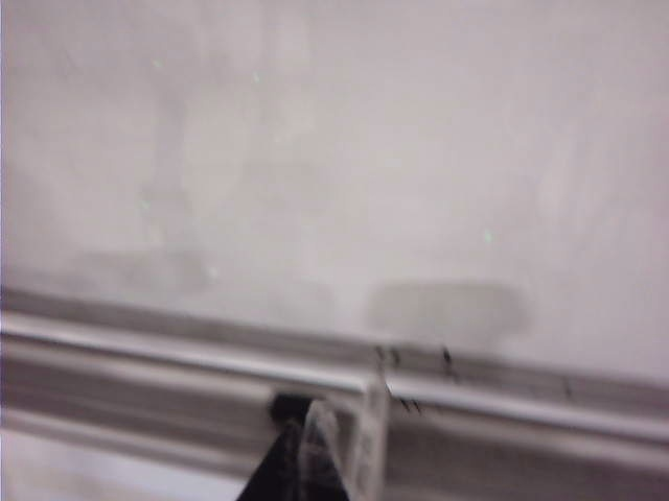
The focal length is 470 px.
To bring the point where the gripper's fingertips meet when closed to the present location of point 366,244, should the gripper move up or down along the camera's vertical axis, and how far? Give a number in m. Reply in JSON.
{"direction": "up", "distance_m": 0.047}

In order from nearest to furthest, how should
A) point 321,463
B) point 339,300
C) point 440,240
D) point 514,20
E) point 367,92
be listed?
1. point 321,463
2. point 514,20
3. point 367,92
4. point 440,240
5. point 339,300

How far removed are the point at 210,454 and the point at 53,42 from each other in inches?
8.86

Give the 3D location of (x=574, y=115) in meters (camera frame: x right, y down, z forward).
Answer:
(0.094, -0.055, 0.194)

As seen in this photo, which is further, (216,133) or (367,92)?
(216,133)

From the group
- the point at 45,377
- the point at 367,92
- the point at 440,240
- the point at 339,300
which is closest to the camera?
the point at 367,92

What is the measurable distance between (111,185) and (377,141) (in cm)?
15.5

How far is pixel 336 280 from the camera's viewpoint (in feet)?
0.845

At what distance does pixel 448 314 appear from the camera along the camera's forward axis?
249 mm

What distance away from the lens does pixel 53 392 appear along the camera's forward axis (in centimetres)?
29.5

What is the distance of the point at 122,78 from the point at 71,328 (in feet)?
0.586

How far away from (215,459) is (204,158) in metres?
0.155

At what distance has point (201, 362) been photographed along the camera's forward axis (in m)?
0.302

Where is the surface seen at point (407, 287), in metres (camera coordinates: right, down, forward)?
(0.034, 0.020, 0.248)

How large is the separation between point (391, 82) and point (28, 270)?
26.7 cm

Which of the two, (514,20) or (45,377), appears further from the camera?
(45,377)

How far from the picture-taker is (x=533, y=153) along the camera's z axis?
0.670ft

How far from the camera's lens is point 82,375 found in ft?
1.017

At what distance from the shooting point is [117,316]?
1.019 ft

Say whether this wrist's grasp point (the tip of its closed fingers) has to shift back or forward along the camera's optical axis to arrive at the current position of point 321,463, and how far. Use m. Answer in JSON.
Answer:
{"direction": "back", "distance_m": 0.024}

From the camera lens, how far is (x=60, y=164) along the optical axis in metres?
0.271

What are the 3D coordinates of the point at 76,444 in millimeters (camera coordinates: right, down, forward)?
(-145, 106, 261)

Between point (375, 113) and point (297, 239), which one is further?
point (297, 239)

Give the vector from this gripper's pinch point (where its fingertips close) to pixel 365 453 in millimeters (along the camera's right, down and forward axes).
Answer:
(21, 55, 122)

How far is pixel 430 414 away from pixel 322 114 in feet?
0.558

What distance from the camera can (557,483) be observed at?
0.740 feet

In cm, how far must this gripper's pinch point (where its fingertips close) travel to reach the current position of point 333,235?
14.5
